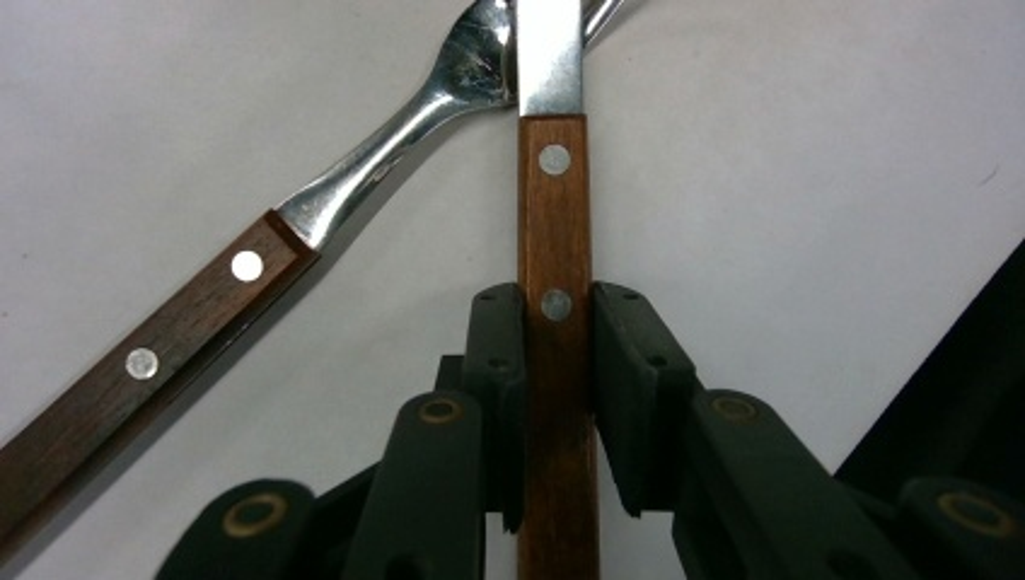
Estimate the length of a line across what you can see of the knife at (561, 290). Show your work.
Real size ≈ 1.1 cm
Edges: (523, 290), (588, 290)
Size in the image = 588 - 523 = 65 px
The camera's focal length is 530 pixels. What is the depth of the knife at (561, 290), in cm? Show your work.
Distance from the camera = focal length · real size / size in the image = 530 · 1.1 / 65 = 9.0 cm
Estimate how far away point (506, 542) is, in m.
0.10
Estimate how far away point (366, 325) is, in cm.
11.0
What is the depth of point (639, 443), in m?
0.07
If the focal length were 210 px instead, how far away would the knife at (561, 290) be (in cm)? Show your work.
Distance from the camera = focal length · real size / size in the image = 210 · 1.1 / 65 = 3.6 cm
